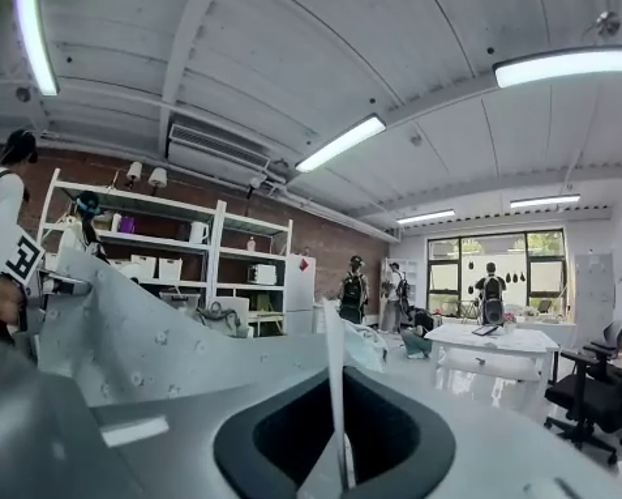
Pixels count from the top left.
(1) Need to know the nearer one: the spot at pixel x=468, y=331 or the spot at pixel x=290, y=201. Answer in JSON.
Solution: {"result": "spot at pixel x=468, y=331"}
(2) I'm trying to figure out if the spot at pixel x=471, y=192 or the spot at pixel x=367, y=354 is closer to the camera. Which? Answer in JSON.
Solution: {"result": "spot at pixel x=367, y=354"}
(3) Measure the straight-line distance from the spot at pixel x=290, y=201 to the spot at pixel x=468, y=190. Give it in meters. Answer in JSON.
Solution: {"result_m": 3.21}
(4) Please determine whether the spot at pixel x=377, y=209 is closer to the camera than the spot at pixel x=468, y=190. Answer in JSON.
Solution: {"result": false}
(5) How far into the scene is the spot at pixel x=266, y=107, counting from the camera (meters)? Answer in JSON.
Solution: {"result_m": 2.05}
